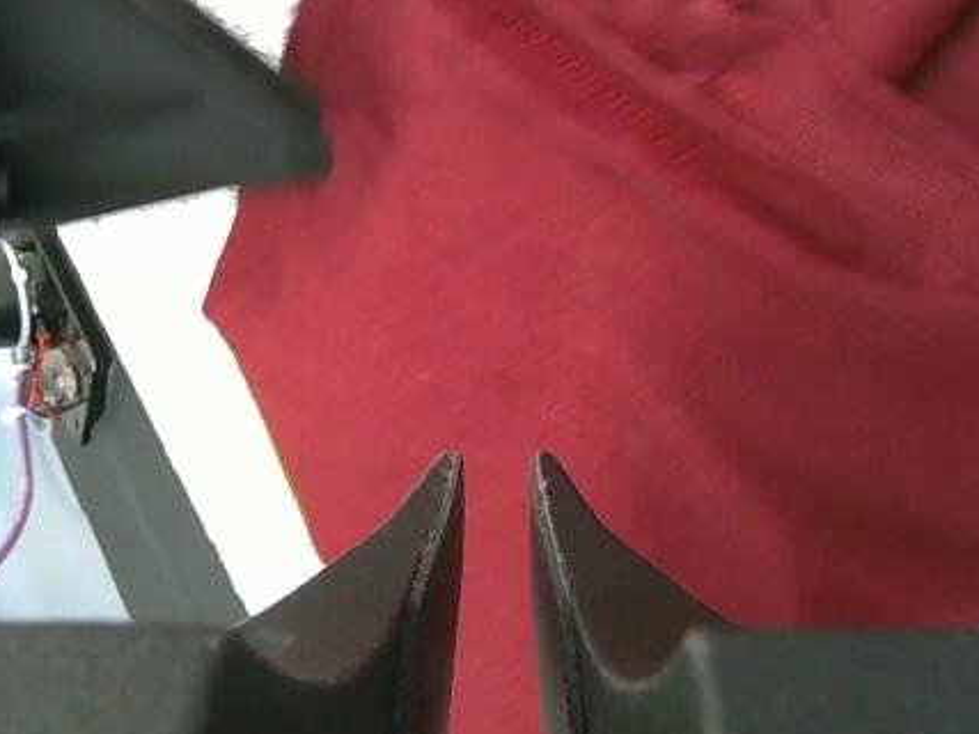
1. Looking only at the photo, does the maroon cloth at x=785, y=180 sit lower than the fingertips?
No
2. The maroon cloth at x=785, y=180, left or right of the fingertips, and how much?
Right by 5.1 centimetres
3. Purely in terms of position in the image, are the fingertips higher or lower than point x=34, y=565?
Higher
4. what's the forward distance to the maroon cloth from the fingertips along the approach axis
4.6 centimetres
